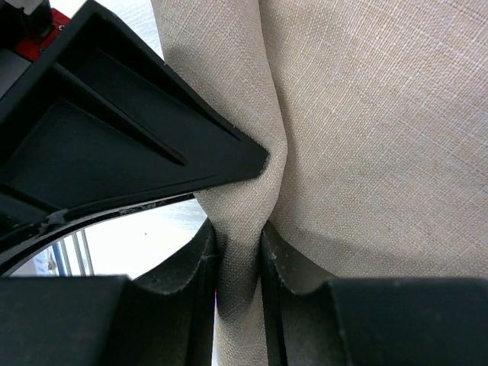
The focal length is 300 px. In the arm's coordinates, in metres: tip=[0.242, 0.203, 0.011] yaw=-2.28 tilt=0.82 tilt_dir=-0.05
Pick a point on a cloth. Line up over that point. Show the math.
Cloth: pixel (361, 94)
Where the gripper would land: (248, 219)
Offset right in the image ≈ 0.051 m
Offset up in the image ≈ 0.061 m
Image right, in the arm's axes = (cos(yaw), sin(yaw)) = (cos(-2.28), sin(-2.28)) = (-0.651, -0.759)
Image up, in the arm's axes = (-sin(yaw), cos(yaw)) = (0.759, -0.651)
Move = offset right × image right + offset up × image up = 0.051 × (-0.651, -0.759) + 0.061 × (0.759, -0.651) = (0.013, -0.078) m
New position = tip + move = (0.242, 0.203) + (0.013, -0.078) = (0.255, 0.125) m
Length of the move = √(0.013² + (-0.078)²) = 0.079 m
Lined up before moving (within 0.02 m)? 0.079 ≥ 0.02, so no
